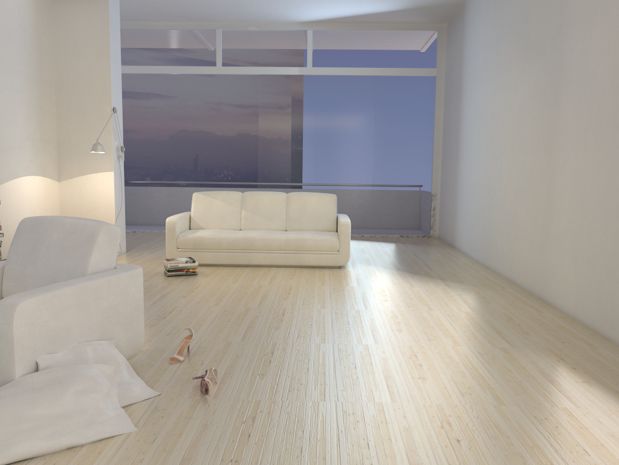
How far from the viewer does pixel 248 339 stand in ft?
11.8

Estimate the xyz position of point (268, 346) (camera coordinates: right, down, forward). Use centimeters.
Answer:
(-27, 74, 349)

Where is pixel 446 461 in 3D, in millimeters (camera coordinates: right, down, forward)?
(542, 906, 2123)

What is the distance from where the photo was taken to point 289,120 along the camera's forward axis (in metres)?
9.20

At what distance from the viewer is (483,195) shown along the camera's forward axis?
6.68 metres

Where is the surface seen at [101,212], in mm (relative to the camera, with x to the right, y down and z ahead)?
(-2655, -250, 6834)

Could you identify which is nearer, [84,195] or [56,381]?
[56,381]

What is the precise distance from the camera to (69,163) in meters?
6.77

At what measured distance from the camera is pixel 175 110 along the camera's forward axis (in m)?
13.9

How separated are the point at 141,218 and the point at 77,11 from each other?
4713 millimetres

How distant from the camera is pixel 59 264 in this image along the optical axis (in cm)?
291

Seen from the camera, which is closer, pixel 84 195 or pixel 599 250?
pixel 599 250

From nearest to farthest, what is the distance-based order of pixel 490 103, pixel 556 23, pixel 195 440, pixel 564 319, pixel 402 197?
pixel 195 440 < pixel 564 319 < pixel 556 23 < pixel 490 103 < pixel 402 197

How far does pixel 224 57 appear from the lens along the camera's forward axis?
1506 cm

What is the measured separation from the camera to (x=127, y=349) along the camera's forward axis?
2.95 meters

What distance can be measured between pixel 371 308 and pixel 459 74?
16.2 ft

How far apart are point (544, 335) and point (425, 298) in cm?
123

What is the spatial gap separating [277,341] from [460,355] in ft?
3.90

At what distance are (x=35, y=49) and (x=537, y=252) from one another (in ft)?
19.4

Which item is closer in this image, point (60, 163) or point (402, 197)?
point (60, 163)

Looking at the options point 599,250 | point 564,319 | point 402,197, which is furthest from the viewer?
point 402,197

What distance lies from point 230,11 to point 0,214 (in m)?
4.71

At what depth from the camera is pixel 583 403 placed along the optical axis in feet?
8.79
